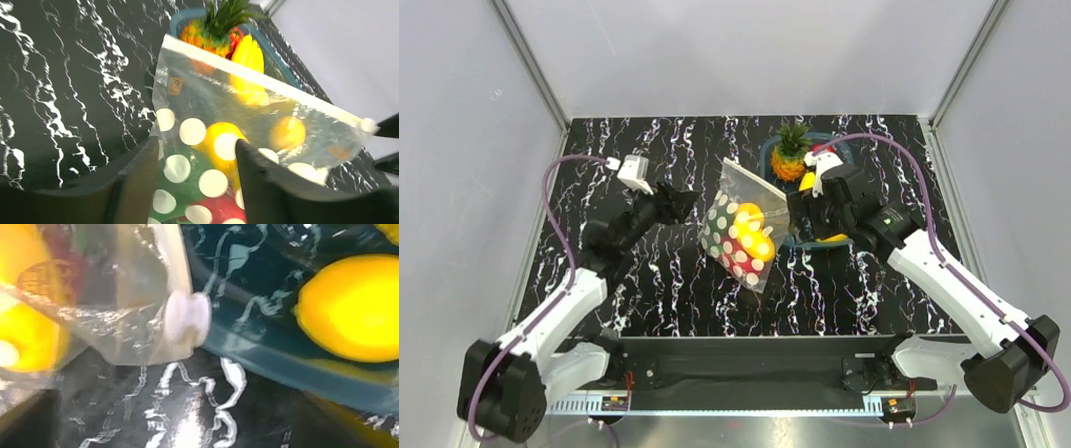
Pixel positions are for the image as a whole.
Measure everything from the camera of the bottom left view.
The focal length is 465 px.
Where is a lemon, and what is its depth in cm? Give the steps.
Position in the image: (373, 306)
Opposite edges: (372, 255), (372, 363)
Size in pixels = 363 − 255 = 108 px
True size ≈ 6.7 cm
Depth = focal length × true size / size in pixels = 465 × 6.7 / 108 = 28.8 cm
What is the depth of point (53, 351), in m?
0.230
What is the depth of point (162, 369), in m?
0.353
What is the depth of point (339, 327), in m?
0.284
